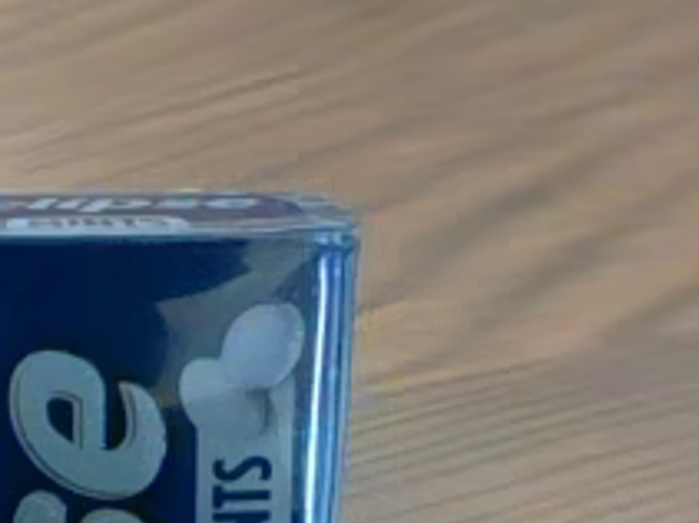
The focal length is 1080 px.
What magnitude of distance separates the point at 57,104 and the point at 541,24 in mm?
132

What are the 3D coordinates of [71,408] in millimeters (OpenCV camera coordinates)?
(-18, 10, 70)

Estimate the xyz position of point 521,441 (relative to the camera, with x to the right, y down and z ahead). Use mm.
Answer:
(44, 48, 310)

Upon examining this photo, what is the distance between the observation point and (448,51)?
0.305 m

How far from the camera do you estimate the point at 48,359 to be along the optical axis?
70mm

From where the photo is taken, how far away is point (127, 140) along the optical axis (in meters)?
0.292

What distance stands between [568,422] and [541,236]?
0.165 feet

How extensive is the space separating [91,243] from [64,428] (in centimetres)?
1.3

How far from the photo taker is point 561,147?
310 millimetres

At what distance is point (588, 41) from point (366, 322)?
0.096 m

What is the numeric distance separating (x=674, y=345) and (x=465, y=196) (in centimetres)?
6.7

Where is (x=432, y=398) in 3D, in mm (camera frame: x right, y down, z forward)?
(20, 37, 306)

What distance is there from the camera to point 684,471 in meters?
0.316

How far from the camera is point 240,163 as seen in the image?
0.296m

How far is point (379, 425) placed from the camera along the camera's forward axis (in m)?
0.304

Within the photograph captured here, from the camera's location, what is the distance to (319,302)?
7.4 centimetres

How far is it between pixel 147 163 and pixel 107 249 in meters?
0.228

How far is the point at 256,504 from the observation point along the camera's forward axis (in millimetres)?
74
